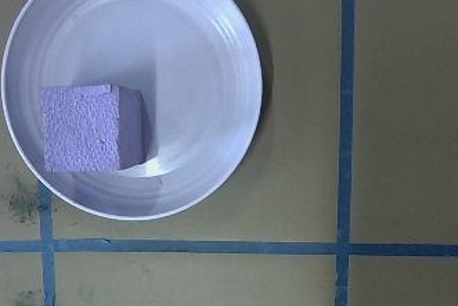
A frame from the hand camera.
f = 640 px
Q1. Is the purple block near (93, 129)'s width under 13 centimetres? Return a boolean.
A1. true

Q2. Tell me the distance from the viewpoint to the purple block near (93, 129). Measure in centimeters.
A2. 44.5 centimetres

